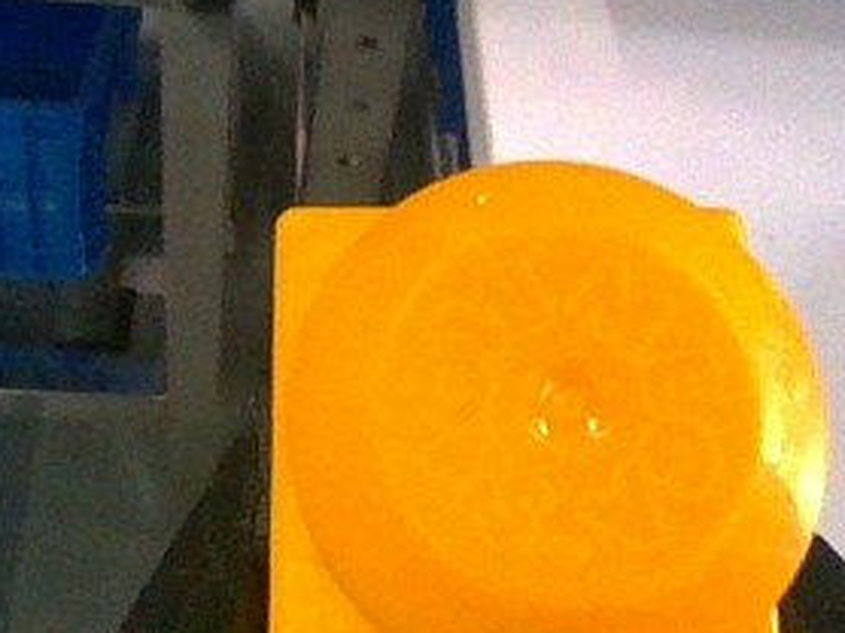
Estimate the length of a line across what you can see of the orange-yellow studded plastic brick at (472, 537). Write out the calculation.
Actual size ≈ 3.1 cm
Edge pixels: (267, 533), (805, 545)
Size in pixels = sqrt((805 - 267)^2 + (545 - 533)^2) = 538 px
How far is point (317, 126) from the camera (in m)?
0.726
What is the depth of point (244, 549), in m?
0.077
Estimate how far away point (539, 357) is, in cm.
6.6
